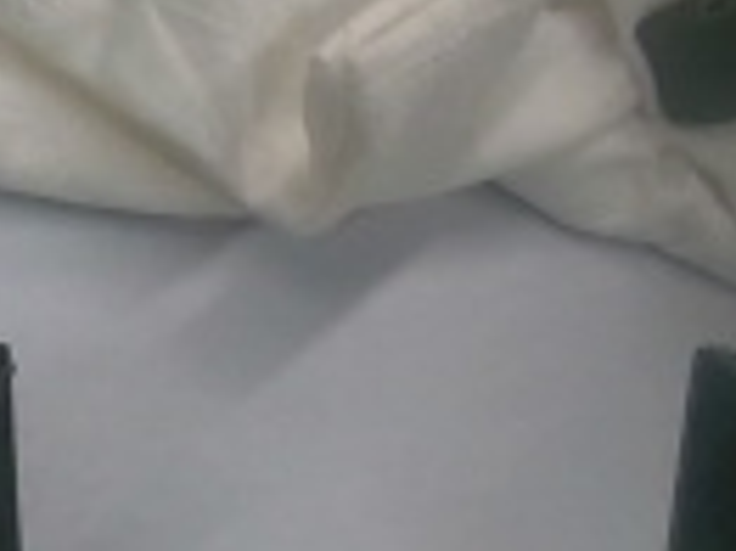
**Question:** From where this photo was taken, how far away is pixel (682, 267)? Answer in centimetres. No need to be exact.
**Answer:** Estimated at 23 cm.

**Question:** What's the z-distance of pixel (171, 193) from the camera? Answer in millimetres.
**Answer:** Roughly 176 mm from the viewpoint.

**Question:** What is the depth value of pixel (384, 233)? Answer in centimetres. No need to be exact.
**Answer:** Depth: 20 cm.

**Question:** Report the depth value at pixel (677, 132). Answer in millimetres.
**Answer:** It's roughly 216 mm from the lens.

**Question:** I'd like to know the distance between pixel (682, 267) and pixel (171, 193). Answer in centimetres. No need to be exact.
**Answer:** Roughly 10 cm.

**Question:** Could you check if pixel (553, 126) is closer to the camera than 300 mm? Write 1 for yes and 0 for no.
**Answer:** 1

